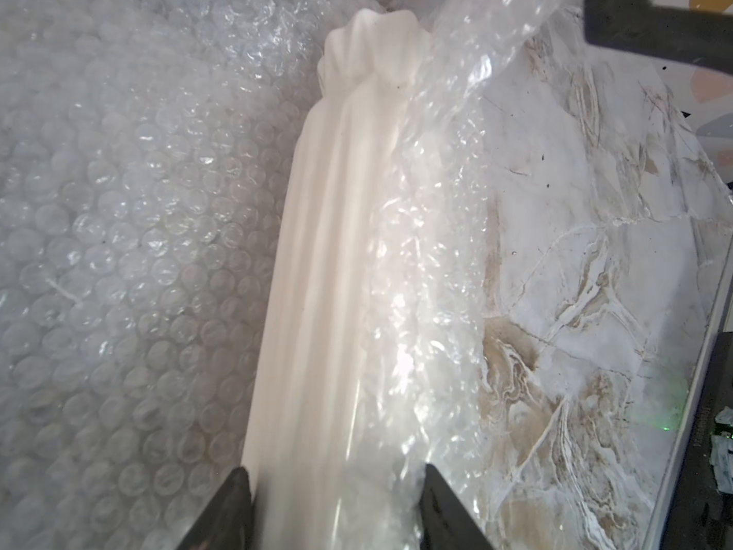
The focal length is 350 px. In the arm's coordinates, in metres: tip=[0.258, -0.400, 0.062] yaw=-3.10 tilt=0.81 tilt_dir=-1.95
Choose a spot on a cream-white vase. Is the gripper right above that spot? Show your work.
Cream-white vase: pixel (330, 287)
Spot straight below the gripper: (338, 475)
Offset right in the picture ~ -0.006 m
Offset up in the picture ~ 0.047 m
Picture right, in the arm's axes = (cos(yaw), sin(yaw)) = (cos(-3.10), sin(-3.10)) = (-0.999, -0.042)
Picture up, in the arm's axes = (-sin(yaw), cos(yaw)) = (0.042, -0.999)
Move = offset right * picture right + offset up * picture up = -0.006 * (-0.999, -0.042) + 0.047 * (0.042, -0.999) = (0.008, -0.047) m
New position = tip + move = (0.258, -0.400) + (0.008, -0.047) = (0.266, -0.447) m
Distance to move = sqrt(0.008**2 + (-0.047)**2) = 0.048 m
Lined up (within 0.02 m)? 0.048 >= 0.02, so no
